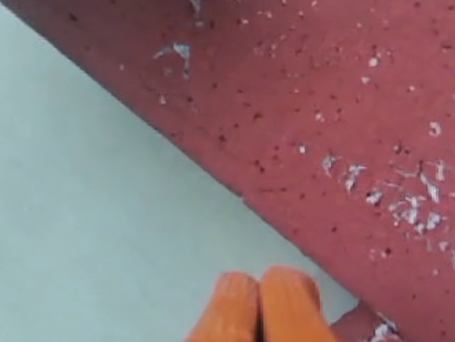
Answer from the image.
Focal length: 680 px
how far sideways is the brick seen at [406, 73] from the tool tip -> That's 3.6 cm to the right.
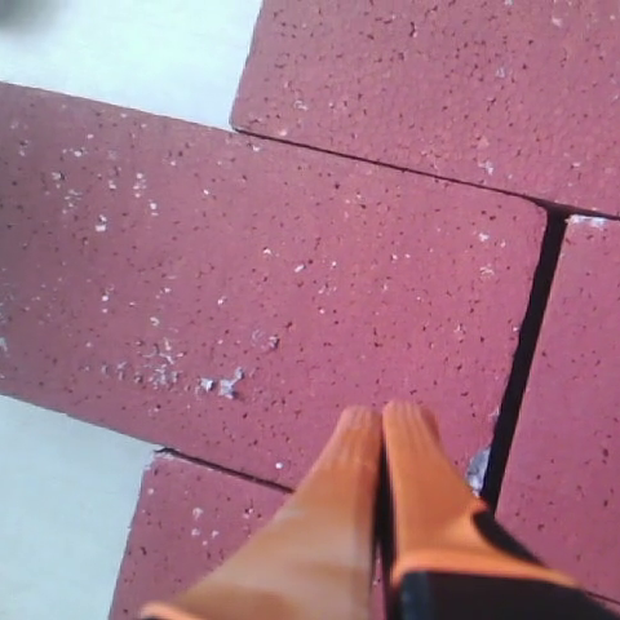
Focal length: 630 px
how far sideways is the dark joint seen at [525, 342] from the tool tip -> That's 4.9 cm to the right.
